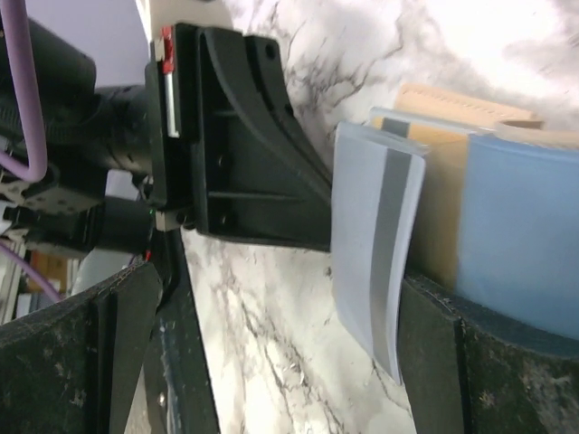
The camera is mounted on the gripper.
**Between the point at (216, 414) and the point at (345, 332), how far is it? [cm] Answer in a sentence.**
Measured point to point, the point at (345, 332) and the point at (216, 414) are 14.4cm apart.

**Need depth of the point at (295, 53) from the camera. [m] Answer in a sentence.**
The point at (295, 53) is at a depth of 0.272m.

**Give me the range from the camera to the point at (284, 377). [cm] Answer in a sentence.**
The point at (284, 377) lies at roughly 21.9cm from the camera.

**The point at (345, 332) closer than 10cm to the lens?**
No

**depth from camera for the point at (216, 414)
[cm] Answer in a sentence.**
The point at (216, 414) sits 27.5cm from the camera.

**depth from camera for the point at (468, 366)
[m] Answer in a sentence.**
The camera is separated from the point at (468, 366) by 0.081m.

